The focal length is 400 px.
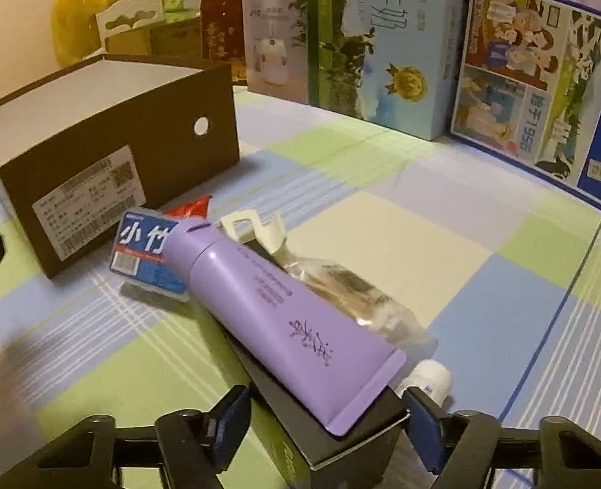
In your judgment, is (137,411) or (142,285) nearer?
(137,411)

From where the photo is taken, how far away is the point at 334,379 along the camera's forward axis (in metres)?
0.120

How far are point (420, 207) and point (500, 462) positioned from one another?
12.70 inches

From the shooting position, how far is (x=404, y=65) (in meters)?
0.463

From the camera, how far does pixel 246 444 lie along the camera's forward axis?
0.200 metres

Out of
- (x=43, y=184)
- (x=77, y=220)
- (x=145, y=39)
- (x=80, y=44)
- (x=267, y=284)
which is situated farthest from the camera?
(x=80, y=44)

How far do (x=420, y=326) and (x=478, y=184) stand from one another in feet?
0.779

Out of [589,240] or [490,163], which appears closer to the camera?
[589,240]

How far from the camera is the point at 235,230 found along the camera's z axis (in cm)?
31.0

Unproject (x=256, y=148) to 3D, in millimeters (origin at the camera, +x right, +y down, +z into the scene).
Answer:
(-54, -119, 487)

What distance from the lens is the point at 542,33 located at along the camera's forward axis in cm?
35.0

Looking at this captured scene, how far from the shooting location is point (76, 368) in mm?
239

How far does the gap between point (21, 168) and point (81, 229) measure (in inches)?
3.33

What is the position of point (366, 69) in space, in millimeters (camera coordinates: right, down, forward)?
(84, -238, 501)

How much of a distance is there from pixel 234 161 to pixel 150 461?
39.7cm

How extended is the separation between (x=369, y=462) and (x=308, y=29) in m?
0.557

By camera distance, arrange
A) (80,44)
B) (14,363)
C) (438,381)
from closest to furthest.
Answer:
1. (438,381)
2. (14,363)
3. (80,44)

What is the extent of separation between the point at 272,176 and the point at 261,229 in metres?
0.138

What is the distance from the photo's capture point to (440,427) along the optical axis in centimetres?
8.9

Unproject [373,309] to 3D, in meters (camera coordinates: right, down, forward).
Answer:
(0.043, 0.038, 0.234)

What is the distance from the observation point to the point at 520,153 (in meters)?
0.443

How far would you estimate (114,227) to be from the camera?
356 mm
